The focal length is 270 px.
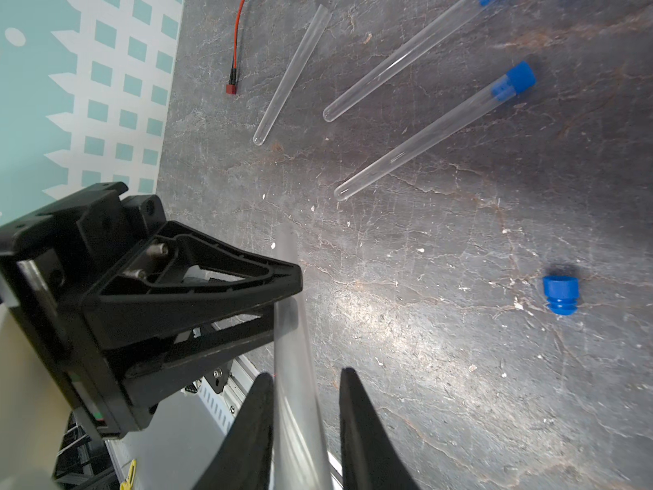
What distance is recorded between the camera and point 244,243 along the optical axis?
366 millimetres

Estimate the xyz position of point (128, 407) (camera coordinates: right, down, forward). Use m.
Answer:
(-0.087, 0.066, 0.114)

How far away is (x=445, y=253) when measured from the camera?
0.226 metres

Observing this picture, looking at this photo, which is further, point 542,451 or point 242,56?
point 242,56

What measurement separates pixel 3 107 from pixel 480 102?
2.092ft

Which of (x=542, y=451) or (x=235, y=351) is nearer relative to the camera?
(x=235, y=351)

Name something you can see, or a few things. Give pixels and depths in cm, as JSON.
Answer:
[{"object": "loose blue stopper", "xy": [560, 295], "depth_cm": 17.9}]

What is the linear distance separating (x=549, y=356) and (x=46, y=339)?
0.890ft

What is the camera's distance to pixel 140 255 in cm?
11.9

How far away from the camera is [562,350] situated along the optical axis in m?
0.191

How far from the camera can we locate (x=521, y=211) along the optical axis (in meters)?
0.199

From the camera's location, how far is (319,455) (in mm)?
78

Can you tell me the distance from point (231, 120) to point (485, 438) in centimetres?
42.2

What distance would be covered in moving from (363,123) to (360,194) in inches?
2.49

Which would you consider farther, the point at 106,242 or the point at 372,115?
the point at 372,115

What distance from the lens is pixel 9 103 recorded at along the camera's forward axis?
0.375m

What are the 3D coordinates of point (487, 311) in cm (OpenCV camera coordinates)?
(11.5, 4.5, 21.2)

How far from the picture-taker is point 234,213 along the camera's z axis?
1.237 ft
